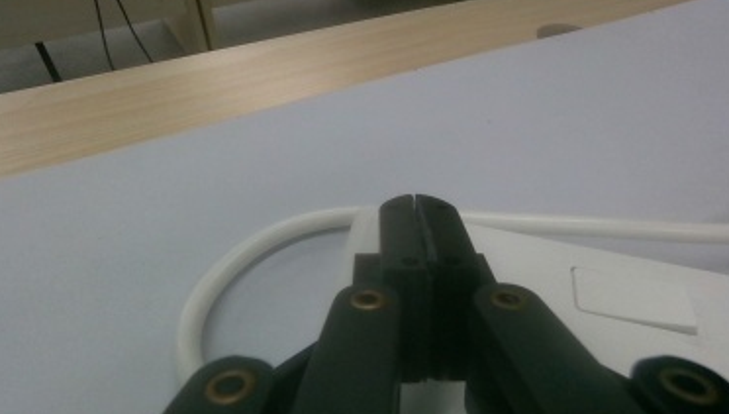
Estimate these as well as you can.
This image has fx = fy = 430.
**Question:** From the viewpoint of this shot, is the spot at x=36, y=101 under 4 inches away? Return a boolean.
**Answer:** false

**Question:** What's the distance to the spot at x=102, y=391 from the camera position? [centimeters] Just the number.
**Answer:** 11.2

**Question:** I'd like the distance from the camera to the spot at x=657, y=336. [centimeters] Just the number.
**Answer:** 10.2

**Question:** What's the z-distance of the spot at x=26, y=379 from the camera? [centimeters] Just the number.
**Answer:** 11.3

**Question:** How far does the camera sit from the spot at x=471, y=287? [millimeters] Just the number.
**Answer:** 77

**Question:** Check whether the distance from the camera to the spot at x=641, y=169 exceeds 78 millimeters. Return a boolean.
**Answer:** true

